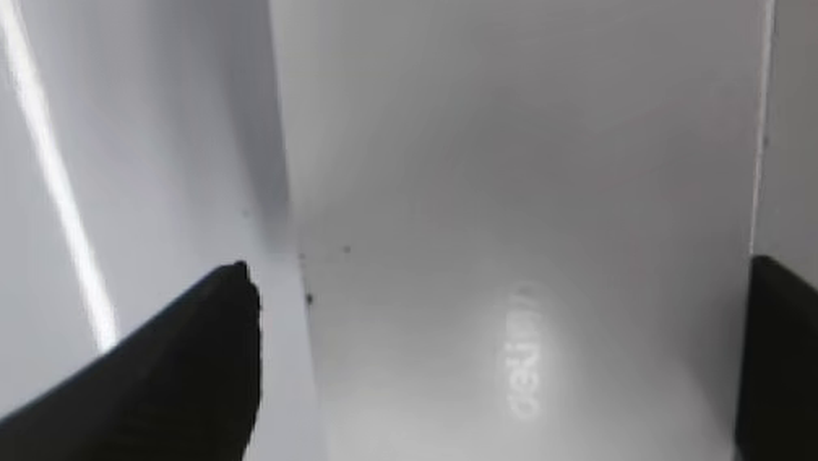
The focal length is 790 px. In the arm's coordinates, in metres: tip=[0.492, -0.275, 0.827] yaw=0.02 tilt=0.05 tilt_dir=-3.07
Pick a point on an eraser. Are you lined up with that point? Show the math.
Eraser: at (518, 192)
Going straight down, the gripper lands at: (489, 312)
Gap right in the picture ≈ 0.004 m
Gap up in the picture ≈ 0.023 m
Picture right, in the arm's axes = (cos(yaw), sin(yaw)) = (cos(0.02), sin(0.02)) = (1.000, 0.020)
Picture up, in the arm's axes = (-sin(yaw), cos(yaw)) = (-0.020, 1.000)
Move = gap right × picture right + gap up × picture up = 0.004 × (1.000, 0.020) + 0.023 × (-0.020, 1.000) = (0.004, 0.023) m
Goal = tip + move = (0.492, -0.275) + (0.004, 0.023) = (0.496, -0.252) m
Length of the move = √(0.004² + 0.023²) = 0.023 m
Lined up (within 0.02 m)? 0.023 ≥ 0.02, so no
